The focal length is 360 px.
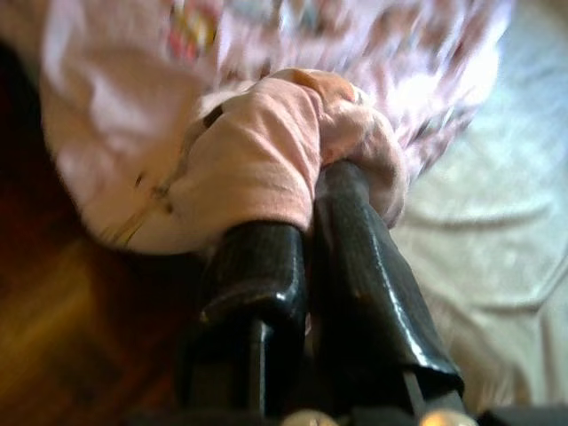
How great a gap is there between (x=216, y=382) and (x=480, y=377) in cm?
48.9

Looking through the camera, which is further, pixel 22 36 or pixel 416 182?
pixel 416 182

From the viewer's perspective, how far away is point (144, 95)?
1.462 ft

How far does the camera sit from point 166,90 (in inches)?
17.66

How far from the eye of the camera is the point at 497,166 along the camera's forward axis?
2.294 feet

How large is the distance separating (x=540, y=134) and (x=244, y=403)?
3.424 ft

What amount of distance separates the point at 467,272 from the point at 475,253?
0.045 meters

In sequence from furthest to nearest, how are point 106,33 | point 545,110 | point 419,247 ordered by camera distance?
point 545,110 > point 419,247 > point 106,33

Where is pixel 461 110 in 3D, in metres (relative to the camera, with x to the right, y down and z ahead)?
(0.375, -0.209, 0.731)

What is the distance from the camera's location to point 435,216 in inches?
21.67

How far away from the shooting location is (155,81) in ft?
1.461

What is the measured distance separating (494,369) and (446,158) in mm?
357

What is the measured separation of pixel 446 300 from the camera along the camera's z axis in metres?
0.477

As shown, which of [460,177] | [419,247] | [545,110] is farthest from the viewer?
[545,110]

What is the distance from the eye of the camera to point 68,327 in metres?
0.820

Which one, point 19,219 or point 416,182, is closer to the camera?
point 416,182

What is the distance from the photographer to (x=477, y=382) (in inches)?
17.12

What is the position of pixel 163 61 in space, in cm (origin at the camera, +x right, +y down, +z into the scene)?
(-14.7, -18.6, 43.9)

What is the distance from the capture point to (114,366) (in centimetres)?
81.4

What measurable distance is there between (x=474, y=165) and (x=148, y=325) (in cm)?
79.3

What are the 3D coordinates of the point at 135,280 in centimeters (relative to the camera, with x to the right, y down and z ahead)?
(-35.7, 17.0, 86.2)

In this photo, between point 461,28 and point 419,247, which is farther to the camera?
point 461,28

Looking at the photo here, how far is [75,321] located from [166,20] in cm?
71.5
